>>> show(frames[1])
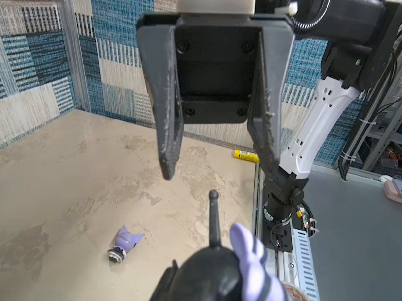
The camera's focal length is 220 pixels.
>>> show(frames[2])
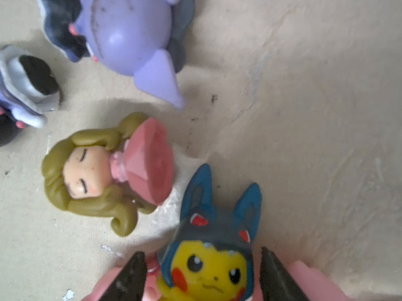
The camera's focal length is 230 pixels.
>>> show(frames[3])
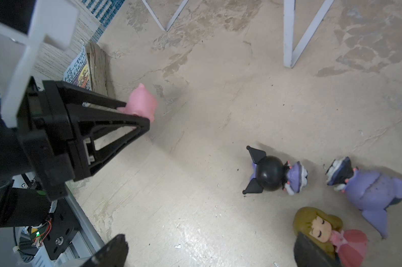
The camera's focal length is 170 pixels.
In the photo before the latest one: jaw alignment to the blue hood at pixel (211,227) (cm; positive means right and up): (+0.4, +1.9)
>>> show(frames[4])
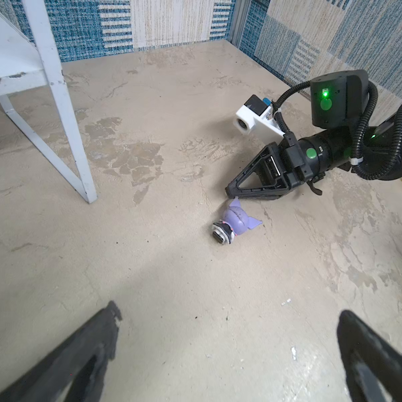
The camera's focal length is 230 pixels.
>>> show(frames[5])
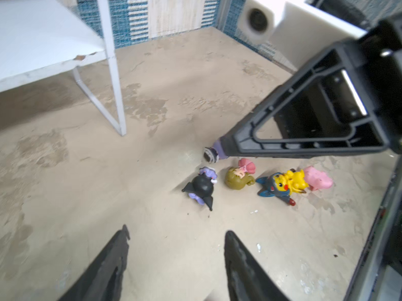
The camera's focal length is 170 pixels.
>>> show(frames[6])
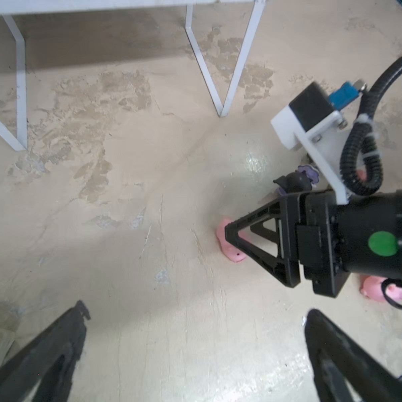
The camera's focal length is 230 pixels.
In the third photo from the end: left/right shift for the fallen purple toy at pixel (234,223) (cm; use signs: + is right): +1.2
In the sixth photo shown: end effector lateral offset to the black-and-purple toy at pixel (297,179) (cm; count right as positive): +13.6
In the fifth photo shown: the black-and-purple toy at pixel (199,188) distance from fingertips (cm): 18.0
